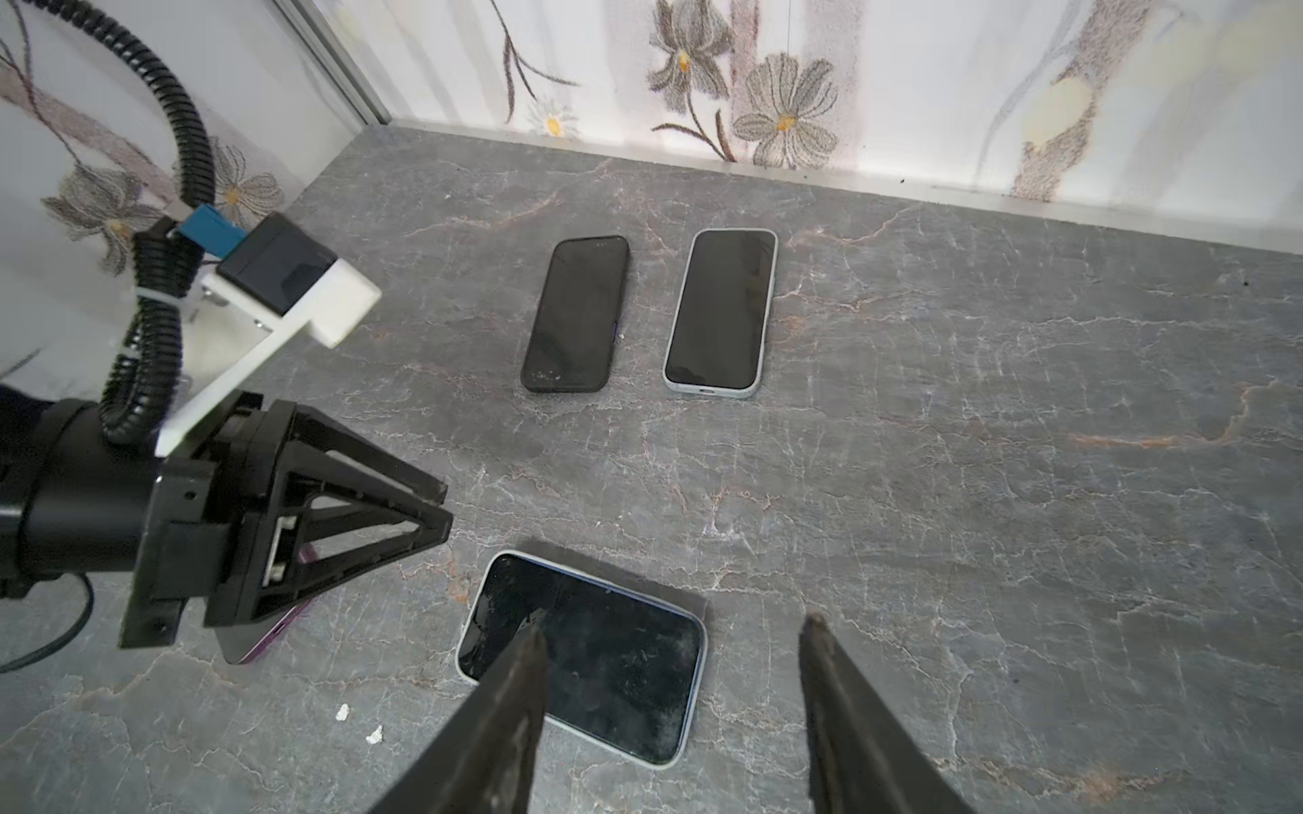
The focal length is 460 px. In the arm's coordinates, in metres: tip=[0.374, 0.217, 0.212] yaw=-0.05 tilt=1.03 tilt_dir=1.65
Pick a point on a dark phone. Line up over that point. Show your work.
Dark phone: at (626, 646)
Where the gripper would land: (736, 676)
Offset right in the image ≈ -0.063 m
Offset up in the image ≈ 0.015 m
Image right, in the arm's axes = (cos(yaw), sin(yaw)) = (cos(-0.05), sin(-0.05)) = (0.999, -0.050)
Image up, in the arm's axes = (-sin(yaw), cos(yaw)) = (0.050, 0.999)
Move = offset right × image right + offset up × image up = -0.063 × (0.999, -0.050) + 0.015 × (0.050, 0.999) = (-0.062, 0.018) m
Target = tip + move = (0.374, 0.217) + (-0.062, 0.018) = (0.312, 0.235) m
Distance to move = √((-0.062)² + 0.018²) = 0.065 m
Lined up before moving (within 0.02 m)? 0.065 ≥ 0.02, so no
